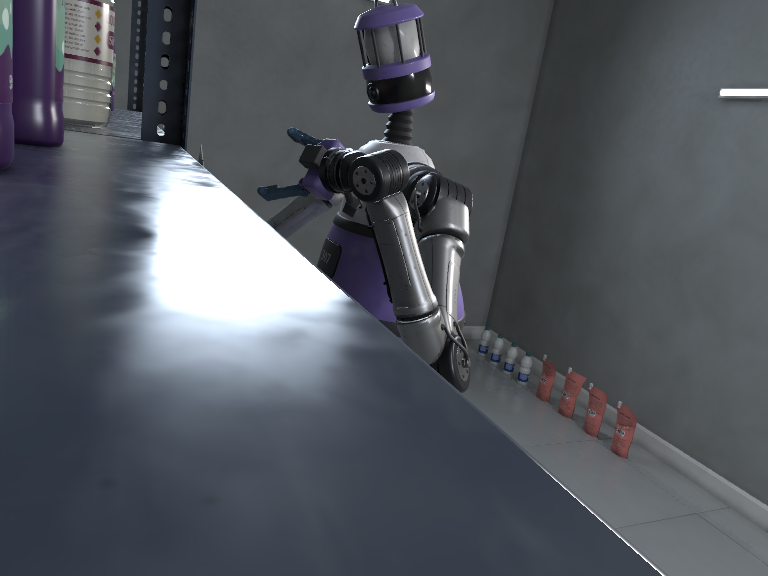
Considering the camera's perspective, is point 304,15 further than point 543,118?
No

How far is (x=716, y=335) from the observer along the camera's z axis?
2672 millimetres

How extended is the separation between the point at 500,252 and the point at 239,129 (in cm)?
198.4

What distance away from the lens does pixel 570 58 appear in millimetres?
3608

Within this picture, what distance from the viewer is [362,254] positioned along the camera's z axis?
124.7 centimetres

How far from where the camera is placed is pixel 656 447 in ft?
9.591

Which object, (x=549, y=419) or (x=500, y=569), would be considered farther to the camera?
(x=549, y=419)

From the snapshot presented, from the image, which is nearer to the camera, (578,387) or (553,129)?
(578,387)

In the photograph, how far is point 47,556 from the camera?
0.057 metres

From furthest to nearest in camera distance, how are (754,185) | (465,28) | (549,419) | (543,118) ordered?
(543,118), (465,28), (549,419), (754,185)

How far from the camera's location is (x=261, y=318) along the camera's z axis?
0.133 meters

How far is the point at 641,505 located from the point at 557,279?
59.74 inches

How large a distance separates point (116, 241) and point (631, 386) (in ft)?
10.738

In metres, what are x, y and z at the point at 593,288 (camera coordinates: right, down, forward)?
(1.205, 0.003, 3.364)

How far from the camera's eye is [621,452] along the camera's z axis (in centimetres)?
285.8

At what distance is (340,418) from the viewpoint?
9.3 centimetres

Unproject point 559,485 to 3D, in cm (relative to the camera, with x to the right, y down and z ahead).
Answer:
(2.5, 2.8, 8.4)

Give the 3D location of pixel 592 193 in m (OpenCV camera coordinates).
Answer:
(1.212, -0.549, 3.399)

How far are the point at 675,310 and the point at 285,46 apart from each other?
245.6 cm

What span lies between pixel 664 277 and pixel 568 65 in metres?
1.516

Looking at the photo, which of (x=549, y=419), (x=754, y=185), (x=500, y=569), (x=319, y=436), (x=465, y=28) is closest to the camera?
(x=500, y=569)

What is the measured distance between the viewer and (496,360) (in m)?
3.824

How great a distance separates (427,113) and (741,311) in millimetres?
2063
